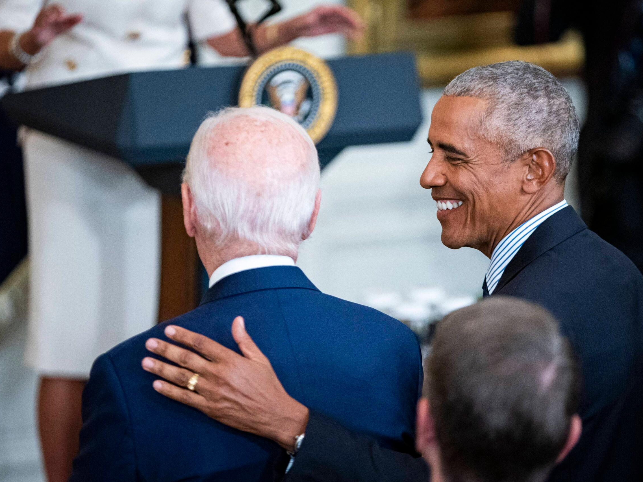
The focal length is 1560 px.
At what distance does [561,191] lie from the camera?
11.3ft

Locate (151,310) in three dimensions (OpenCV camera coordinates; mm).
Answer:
(-567, 231, 5201)

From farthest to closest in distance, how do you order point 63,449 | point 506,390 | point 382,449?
1. point 63,449
2. point 382,449
3. point 506,390

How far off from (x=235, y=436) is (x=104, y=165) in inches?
92.2

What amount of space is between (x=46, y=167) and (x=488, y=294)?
67.7 inches

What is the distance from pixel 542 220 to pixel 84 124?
123cm

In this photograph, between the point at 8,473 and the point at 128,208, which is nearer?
the point at 128,208

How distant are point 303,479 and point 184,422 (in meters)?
0.22

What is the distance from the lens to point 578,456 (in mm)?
2781

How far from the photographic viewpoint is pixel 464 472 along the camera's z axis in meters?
1.82

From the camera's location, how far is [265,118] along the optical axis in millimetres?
2788

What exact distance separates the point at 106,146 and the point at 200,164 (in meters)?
1.17

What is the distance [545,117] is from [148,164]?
1.17 m

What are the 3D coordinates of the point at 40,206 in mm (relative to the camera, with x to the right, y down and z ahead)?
(-846, -105, 4696)

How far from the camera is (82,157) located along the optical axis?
4.73 m

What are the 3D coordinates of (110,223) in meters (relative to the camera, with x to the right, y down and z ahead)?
(-0.66, -0.05, 4.89)

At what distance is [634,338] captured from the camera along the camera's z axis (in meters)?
2.93

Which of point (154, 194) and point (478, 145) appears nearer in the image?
point (478, 145)

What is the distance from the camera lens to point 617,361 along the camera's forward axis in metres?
2.84

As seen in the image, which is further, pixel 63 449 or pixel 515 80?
pixel 63 449

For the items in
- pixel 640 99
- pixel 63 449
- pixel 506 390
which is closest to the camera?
pixel 506 390

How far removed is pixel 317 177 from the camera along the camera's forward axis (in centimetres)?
280

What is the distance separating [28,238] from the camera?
20.9 ft
